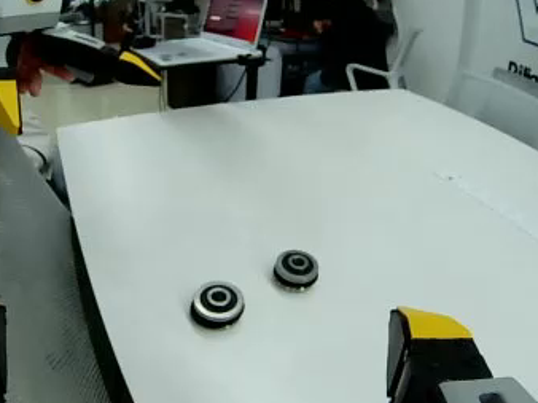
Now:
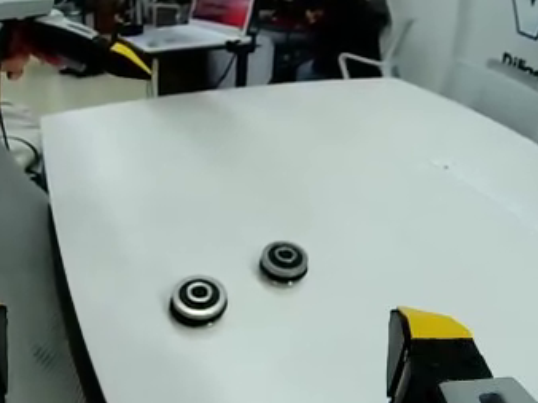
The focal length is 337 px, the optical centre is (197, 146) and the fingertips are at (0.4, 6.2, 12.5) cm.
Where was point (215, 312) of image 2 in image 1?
[233, 315]
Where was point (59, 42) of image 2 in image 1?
[68, 54]
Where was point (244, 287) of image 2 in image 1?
[259, 292]
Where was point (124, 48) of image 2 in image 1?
[134, 57]
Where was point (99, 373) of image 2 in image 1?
[127, 381]
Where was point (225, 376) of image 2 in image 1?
[242, 377]
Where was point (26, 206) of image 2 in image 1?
[44, 218]
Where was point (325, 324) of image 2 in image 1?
[335, 328]
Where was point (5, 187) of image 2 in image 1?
[22, 198]
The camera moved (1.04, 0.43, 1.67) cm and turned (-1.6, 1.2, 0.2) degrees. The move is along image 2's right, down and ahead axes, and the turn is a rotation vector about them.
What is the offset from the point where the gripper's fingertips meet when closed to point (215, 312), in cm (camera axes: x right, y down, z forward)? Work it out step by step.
Match in image 1: (233, 315)
Lens distortion: too large to triangulate
Estimated depth ≈ 22.4 cm
Right of the camera ≈ 1.3 cm
Down from the camera ≈ 12.0 cm
Offset = (right, down, depth) - fingertips = (1.3, 12.0, 22.4) - (0.4, 6.2, 12.5) = (0.9, 5.8, 9.9) cm
Would closing now pinch that exact spot? no
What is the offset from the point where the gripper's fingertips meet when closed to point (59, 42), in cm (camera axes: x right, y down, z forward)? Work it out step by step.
Match in image 1: (68, 54)
Lens distortion: too large to triangulate
Estimated depth ≈ 28.5 cm
Right of the camera ≈ -12.8 cm
Down from the camera ≈ -9.7 cm
Offset = (right, down, depth) - fingertips = (-12.8, -9.7, 28.5) - (0.4, 6.2, 12.5) = (-13.2, -15.9, 16.0) cm
Would closing now pinch that exact spot? no
